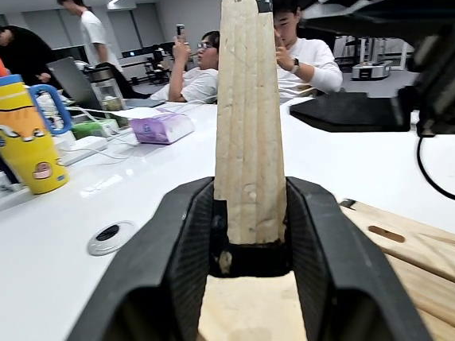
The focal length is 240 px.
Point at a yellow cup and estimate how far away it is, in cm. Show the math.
Pixel: (17, 126)
Opposite edges: (29, 87), (29, 187)
Apparent size = 187 − 87 = 100 px
Real size ≈ 18.6 cm
Depth = focal length × real size ÷ apparent size = 240 × 18.6 ÷ 100 = 44.6 cm
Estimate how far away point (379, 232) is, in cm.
22.9
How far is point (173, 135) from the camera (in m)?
0.596
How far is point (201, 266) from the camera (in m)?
0.073
